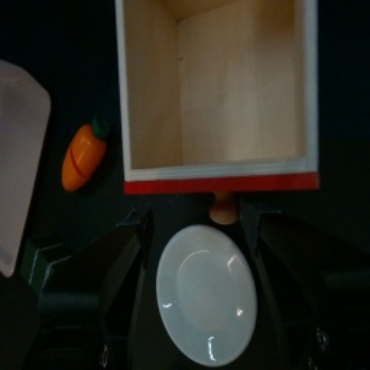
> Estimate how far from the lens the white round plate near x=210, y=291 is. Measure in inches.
Around 7.9 inches
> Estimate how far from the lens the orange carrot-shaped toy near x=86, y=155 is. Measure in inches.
Around 9.3 inches
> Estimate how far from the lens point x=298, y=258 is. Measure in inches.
Around 3.3 inches
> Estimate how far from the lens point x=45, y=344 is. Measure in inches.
Around 2.6 inches
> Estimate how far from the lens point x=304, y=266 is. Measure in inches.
Around 3.2 inches
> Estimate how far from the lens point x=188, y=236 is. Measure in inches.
Around 8.0 inches
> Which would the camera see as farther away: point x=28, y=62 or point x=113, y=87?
Point x=28, y=62
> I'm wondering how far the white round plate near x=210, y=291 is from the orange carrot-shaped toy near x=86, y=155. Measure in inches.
Around 6.3 inches
